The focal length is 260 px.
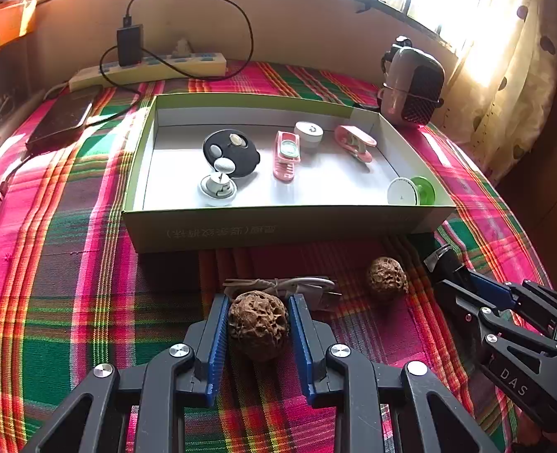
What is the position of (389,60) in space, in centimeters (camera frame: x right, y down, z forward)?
(18.8, -27.4, 32.9)

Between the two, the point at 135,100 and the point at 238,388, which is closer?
the point at 238,388

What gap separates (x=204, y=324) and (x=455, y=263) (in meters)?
0.173

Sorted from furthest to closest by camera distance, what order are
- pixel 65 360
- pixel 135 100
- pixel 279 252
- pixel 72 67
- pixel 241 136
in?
1. pixel 72 67
2. pixel 135 100
3. pixel 241 136
4. pixel 279 252
5. pixel 65 360

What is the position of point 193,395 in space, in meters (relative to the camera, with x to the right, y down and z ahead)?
(-0.024, 0.049, 0.060)

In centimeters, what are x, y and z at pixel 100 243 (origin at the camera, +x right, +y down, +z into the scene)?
(-10.9, 1.0, 13.0)

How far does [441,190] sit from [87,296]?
273 mm

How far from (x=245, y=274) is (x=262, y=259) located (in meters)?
0.015

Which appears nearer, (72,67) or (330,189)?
(330,189)

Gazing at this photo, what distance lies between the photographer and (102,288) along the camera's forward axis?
0.372 feet

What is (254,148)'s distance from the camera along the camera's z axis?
0.194 meters

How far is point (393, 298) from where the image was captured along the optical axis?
13.3 centimetres

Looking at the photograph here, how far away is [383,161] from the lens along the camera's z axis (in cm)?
25.7

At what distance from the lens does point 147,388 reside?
5.4 cm

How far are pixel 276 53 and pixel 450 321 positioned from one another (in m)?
0.531

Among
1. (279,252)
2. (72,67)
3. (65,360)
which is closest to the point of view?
(65,360)

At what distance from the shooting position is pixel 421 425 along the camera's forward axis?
0.042 meters

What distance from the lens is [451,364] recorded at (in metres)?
0.125

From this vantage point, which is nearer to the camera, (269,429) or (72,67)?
(269,429)

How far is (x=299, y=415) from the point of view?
0.318ft

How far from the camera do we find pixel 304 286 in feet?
0.419

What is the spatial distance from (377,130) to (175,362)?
293 millimetres

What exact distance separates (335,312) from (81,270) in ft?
0.497
